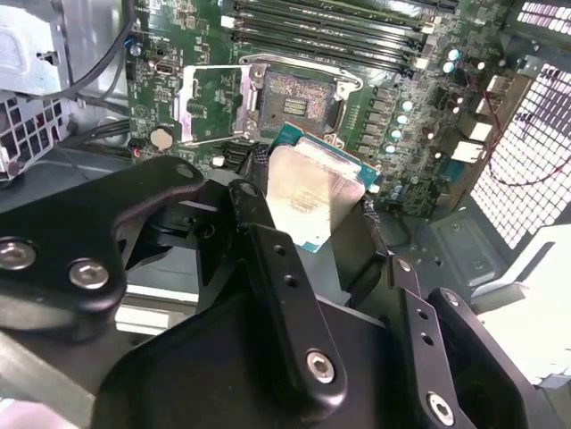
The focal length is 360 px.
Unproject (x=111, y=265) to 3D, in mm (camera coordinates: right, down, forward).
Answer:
(-31, 10, 64)

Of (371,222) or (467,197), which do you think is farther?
(467,197)

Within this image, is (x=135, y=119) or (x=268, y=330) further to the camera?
(x=135, y=119)

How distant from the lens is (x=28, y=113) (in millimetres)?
274

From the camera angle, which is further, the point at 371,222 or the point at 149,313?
the point at 149,313

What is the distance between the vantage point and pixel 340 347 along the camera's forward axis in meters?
0.077

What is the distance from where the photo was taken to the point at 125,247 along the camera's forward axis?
8.4 cm

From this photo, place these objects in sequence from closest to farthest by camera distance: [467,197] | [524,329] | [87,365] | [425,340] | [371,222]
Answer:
[87,365]
[425,340]
[371,222]
[524,329]
[467,197]

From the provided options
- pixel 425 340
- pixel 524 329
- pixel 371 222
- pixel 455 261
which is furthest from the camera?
pixel 455 261

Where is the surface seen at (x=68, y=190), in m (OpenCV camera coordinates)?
(-0.046, -0.005, 0.075)

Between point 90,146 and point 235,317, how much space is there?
1.111ft

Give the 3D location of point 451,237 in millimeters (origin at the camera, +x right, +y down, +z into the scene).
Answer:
(140, 20, 293)

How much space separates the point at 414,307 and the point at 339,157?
0.067 meters

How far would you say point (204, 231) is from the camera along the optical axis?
0.108 metres

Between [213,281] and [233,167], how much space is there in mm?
245

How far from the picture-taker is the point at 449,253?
0.935 feet

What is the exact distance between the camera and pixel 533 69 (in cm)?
25.4

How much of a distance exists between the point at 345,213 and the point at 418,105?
0.642 ft

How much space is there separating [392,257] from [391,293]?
2.1cm

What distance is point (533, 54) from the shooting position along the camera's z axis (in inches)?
10.09

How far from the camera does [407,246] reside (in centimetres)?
32.6

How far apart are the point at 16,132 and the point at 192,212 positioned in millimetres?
246

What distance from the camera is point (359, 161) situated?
141 mm
